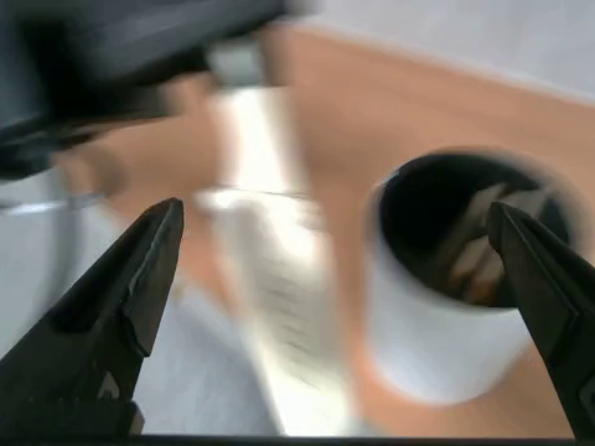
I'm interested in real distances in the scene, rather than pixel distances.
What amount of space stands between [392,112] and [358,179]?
181 millimetres

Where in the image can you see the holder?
[458,297]

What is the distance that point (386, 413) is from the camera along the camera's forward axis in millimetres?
401

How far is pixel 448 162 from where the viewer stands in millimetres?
305

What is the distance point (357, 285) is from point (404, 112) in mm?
369

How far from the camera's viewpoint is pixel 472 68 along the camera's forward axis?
68.7 cm

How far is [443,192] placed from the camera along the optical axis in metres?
0.312

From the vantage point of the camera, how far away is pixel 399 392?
16.16 inches

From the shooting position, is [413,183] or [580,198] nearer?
[413,183]

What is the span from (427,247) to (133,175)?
0.583 metres

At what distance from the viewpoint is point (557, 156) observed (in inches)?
23.15

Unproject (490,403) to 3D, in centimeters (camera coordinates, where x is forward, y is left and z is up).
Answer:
(39.0, -19.0, -17.8)

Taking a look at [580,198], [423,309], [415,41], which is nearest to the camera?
[423,309]

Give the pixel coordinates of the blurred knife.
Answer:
[273,285]

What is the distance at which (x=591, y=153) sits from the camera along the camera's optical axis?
57.9 centimetres

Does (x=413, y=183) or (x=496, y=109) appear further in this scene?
(x=496, y=109)

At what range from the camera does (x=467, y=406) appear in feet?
1.284

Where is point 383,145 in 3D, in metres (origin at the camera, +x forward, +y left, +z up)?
(0.663, -0.142, 0.128)

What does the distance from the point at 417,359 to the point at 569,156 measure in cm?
44.8
